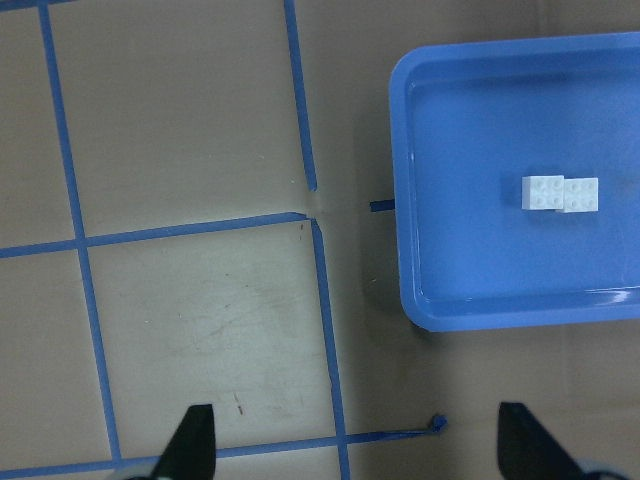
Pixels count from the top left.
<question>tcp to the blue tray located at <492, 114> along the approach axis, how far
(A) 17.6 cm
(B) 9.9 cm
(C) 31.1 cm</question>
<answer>(C) 31.1 cm</answer>
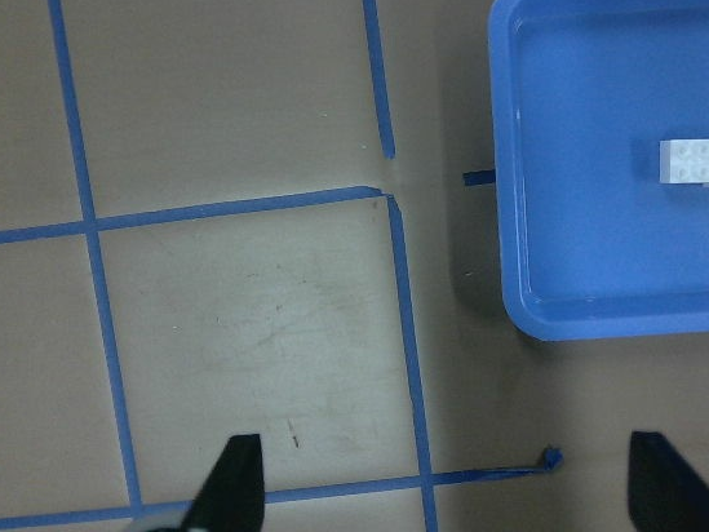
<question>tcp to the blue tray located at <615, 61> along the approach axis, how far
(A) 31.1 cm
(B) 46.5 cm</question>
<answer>(A) 31.1 cm</answer>
